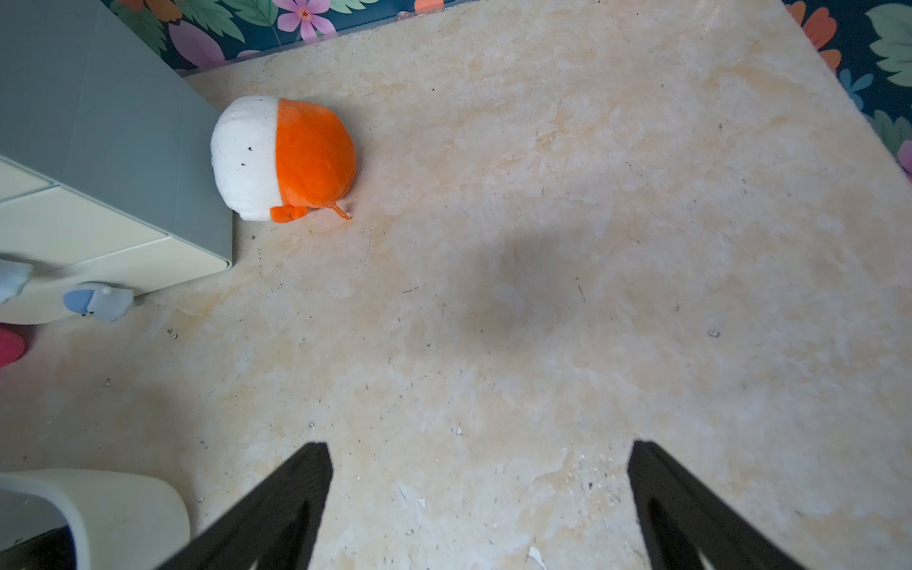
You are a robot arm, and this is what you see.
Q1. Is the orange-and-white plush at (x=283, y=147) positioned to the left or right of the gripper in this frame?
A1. left

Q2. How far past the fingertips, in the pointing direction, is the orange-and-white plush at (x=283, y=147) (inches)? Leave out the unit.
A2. 6.7

